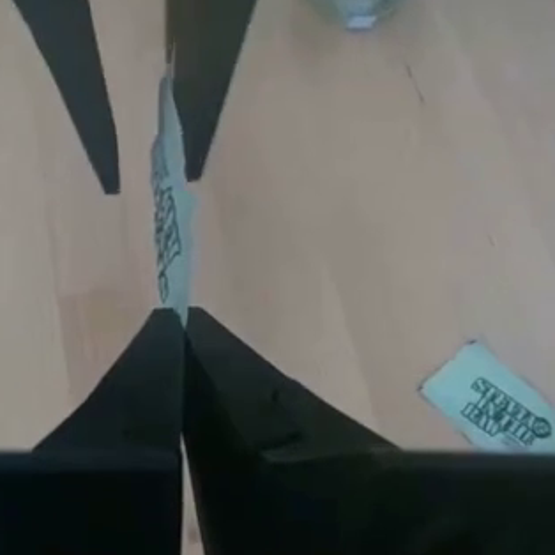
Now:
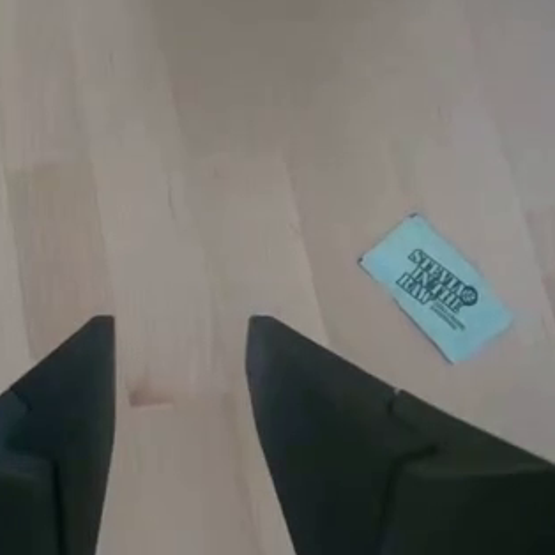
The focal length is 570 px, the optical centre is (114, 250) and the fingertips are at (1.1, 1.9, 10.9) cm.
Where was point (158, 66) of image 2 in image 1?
[203, 198]
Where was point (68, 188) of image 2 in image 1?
[119, 314]
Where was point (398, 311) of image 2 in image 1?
[466, 443]
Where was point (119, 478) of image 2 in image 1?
out of view
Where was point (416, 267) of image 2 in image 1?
[480, 397]
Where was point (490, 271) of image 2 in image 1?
out of view
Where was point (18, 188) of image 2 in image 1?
[70, 312]
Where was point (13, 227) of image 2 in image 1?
[66, 351]
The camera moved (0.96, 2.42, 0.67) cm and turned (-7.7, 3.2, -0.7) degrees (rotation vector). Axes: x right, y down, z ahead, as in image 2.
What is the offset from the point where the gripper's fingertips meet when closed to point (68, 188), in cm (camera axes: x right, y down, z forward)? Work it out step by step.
In image 1: (119, 314)
Lens distortion: small
Without the rotation = (119, 314) rotated by (7.7, -3.2, 0.7) degrees = (87, 237)
Disparity in y = 237 - 188 = 49 px
Pixels from centre = 237 - 250 = -13 px
Depth = (focal length * move down - pixels from centre * move ahead) / disparity = (570 * 2.42 - (-13) * 0.67) / 49 = (1379.4 - (-8.71)) / 49 = 1388.11 / 49 = 28.3 cm
Right of the camera = (x - centre x) * depth / focal length = (68 - 114) * 28.3 / 570 = -2.3 cm
Down from the camera = (y - centre y) * depth / focal length = (188 - 250) * 28.3 / 570 = -3.1 cm
From the fingertips = (right, down, depth) - fingertips = (-2.3, -3.1, 28.3) - (1.1, 1.9, 10.9) = (-3.4, -5.0, 17.4) cm
Between the fingers? no
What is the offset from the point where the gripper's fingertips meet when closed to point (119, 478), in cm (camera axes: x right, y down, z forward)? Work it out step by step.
In image 1: out of view, so can't triangulate
Estimated depth ~ 25.9 cm
Right of the camera = (x - centre x) * depth / focal length = (119 - 114) * 25.9 / 570 = 0.2 cm
Down from the camera = (y - centre y) * depth / focal length = (478 - 250) * 25.9 / 570 = 10.4 cm
From the fingertips = (right, down, depth) - fingertips = (0.2, 10.4, 25.9) - (1.1, 1.9, 10.9) = (-0.9, 8.5, 15.0) cm
Between the fingers? no
